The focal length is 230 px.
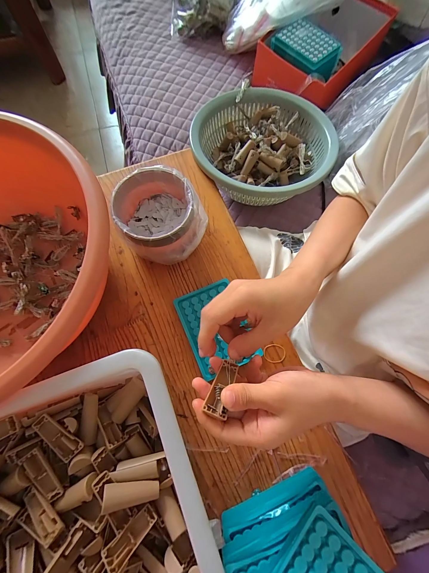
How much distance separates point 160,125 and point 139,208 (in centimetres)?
33.6

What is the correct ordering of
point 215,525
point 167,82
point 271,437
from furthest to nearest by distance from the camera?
point 167,82, point 215,525, point 271,437

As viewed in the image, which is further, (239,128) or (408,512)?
(239,128)

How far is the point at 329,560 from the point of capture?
8.66 inches

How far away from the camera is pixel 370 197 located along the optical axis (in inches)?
11.03

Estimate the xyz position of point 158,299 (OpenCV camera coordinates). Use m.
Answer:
(-0.090, 0.021, 0.379)

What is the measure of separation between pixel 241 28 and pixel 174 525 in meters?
0.958

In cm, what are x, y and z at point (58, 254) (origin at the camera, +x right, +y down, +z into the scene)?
(-24.7, -5.1, 37.0)

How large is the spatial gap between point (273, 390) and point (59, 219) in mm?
418

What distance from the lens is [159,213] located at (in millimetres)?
379

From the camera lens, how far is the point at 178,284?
386mm

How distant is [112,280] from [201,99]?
53.8cm

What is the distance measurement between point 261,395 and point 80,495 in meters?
0.194

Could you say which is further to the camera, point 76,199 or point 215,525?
point 76,199

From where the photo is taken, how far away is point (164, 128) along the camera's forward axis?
0.581 m

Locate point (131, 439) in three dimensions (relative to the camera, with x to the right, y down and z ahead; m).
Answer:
(-0.090, 0.165, 0.253)

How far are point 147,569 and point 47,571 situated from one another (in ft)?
0.281

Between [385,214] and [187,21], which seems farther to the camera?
[187,21]

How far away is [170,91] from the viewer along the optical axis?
606 mm

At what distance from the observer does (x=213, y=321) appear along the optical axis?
0.205 m

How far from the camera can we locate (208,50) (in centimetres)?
65.0

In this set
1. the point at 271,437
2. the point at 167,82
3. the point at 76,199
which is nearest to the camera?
the point at 271,437

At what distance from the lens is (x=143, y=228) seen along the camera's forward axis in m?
0.379
